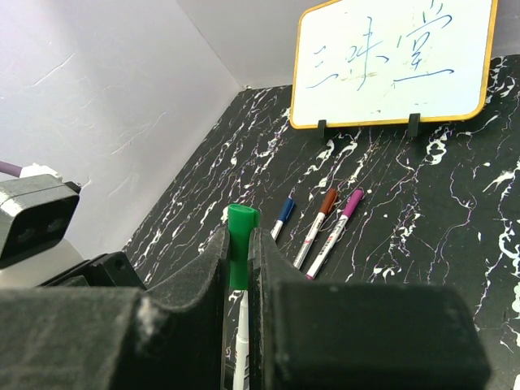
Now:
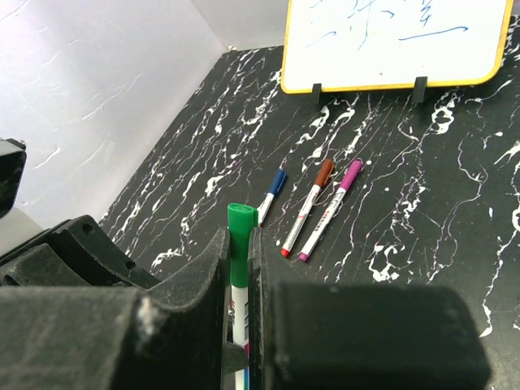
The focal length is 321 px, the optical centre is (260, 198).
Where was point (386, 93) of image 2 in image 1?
[385, 127]
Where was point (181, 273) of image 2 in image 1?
on the gripper
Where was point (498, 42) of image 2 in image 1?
[481, 82]
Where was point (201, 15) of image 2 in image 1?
[219, 59]
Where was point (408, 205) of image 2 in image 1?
[404, 230]
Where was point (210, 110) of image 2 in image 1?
[227, 144]
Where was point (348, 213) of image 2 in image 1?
[350, 238]
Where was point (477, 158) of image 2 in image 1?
[467, 187]
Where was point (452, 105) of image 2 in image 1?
[444, 138]
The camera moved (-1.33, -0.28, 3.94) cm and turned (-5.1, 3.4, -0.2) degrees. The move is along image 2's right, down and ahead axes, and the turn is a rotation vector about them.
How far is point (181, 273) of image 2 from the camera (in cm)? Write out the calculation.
Same point in image 1: it moves with the camera, so can't triangulate
Depth ≈ 8.9 cm
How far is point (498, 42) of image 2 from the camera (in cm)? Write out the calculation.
Same point in image 1: (481, 82)
Lens distortion: small
Corrected for the turn = (481, 82) rotated by (5.1, -3.4, 0.2) degrees = (462, 55)
Disparity in x = 462 - 498 = -36 px
Pixels from centre = 462 - 260 = 202 px
Depth = (focal length * move right - pixels from centre * move ahead) / disparity = (321 * (-1.33) - 202 * 3.94) / (-36) = (-426.93 - 795.88) / (-36) = -1222.81 / (-36) = 34.0 cm
